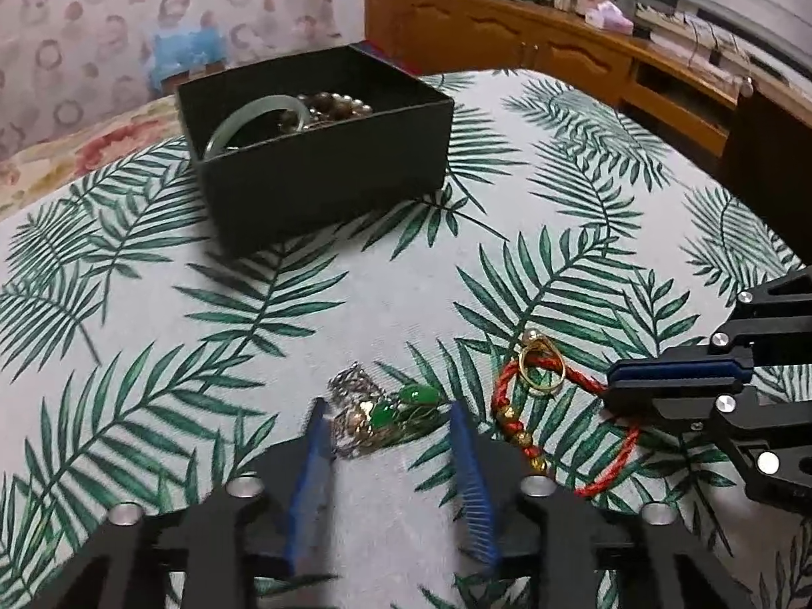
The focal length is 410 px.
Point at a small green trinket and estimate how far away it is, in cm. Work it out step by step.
Pixel: (417, 395)
Endpoints: (399, 394), (440, 394)
Apparent span = 440 - 399 = 41 px
Actual span ≈ 1.4 cm
Depth = focal length × actual span / apparent span = 410 × 1.4 / 41 = 14.0 cm
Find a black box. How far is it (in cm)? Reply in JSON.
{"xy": [276, 188], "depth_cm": 17.1}
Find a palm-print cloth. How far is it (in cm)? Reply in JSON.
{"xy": [87, 359], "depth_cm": 14.8}
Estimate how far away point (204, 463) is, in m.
0.126
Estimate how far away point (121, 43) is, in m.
1.269
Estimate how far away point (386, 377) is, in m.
0.152
